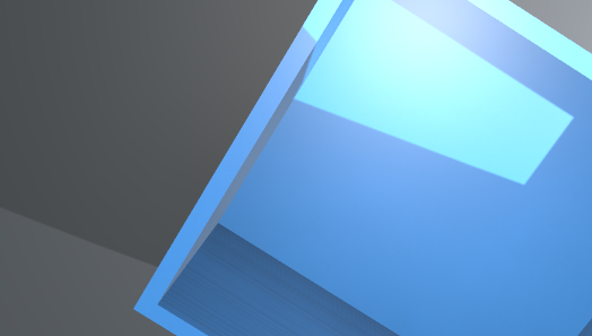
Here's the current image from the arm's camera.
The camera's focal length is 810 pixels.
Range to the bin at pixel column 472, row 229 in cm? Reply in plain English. 24.4 cm or so.
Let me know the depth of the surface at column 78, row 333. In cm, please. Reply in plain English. Approximately 27.6 cm.
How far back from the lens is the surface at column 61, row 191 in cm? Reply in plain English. Around 26.4 cm.
